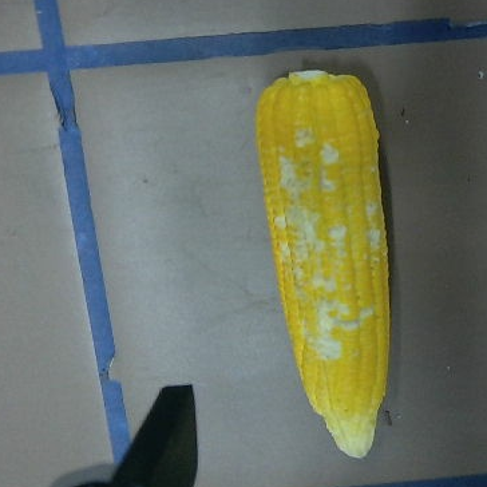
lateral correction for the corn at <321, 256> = left
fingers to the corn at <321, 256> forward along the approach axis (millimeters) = 89
